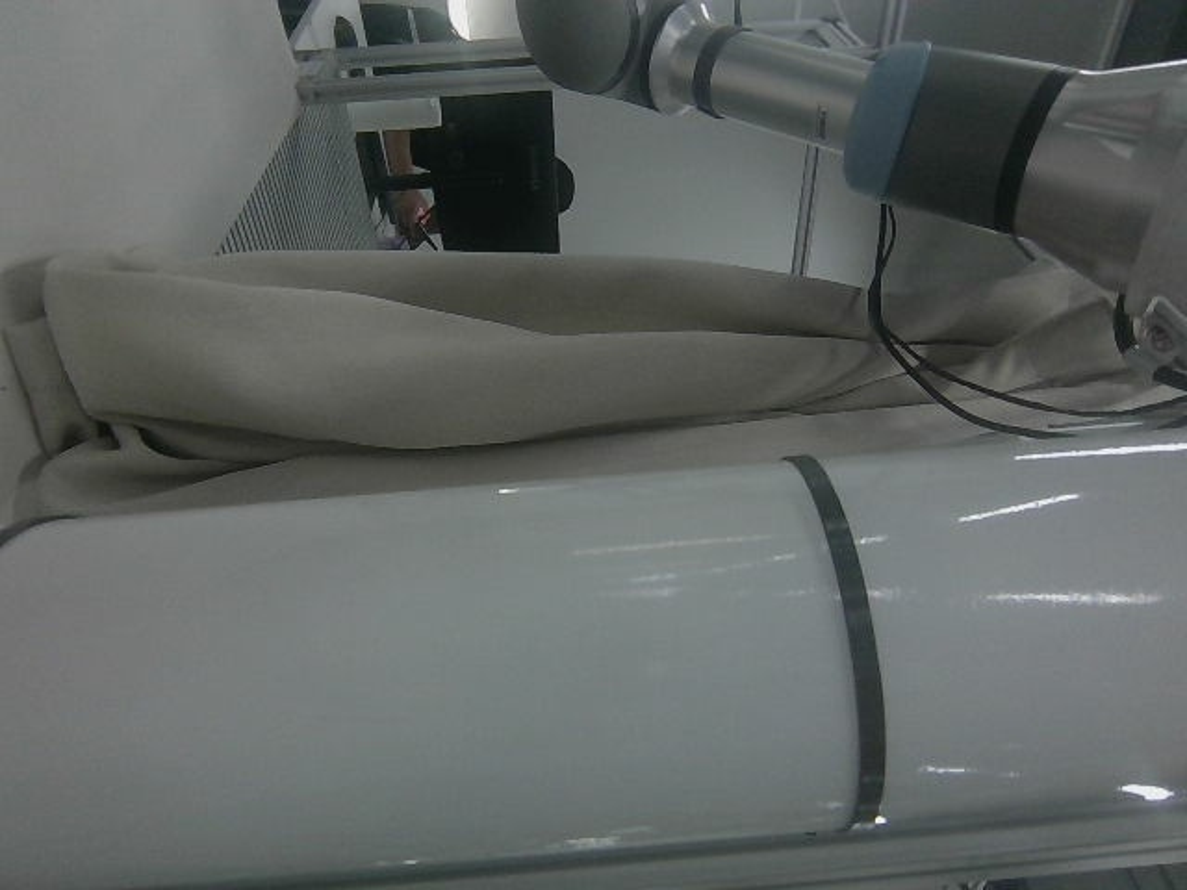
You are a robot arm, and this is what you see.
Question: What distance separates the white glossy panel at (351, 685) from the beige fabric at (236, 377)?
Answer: 393 millimetres

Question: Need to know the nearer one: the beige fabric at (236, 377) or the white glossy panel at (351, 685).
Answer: The white glossy panel

